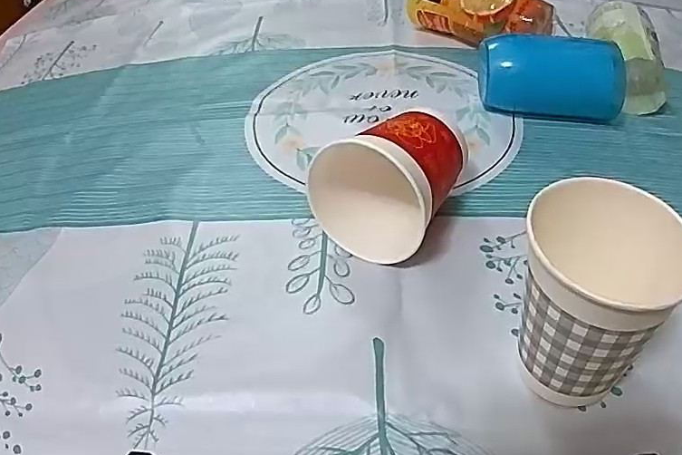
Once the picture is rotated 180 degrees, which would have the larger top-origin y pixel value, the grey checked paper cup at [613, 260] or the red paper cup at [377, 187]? the red paper cup
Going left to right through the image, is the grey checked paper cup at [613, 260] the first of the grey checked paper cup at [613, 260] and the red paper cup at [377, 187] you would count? no
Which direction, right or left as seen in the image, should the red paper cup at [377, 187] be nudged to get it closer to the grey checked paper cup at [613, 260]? right
